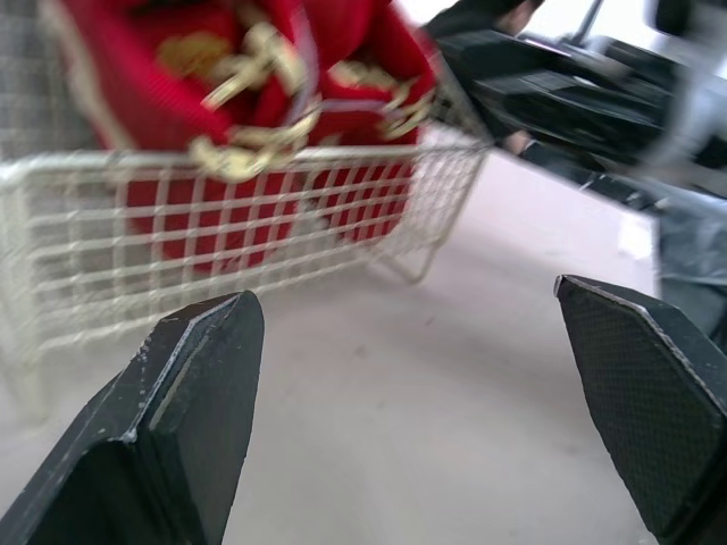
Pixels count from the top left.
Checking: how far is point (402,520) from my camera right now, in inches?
That's 7.0 inches.

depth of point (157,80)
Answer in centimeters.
13.7 centimeters, roughly.

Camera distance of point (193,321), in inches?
Roughly 2.9 inches.

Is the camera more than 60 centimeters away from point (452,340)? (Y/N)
N

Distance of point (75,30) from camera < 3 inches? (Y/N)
N

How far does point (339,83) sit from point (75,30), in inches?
~3.6 inches

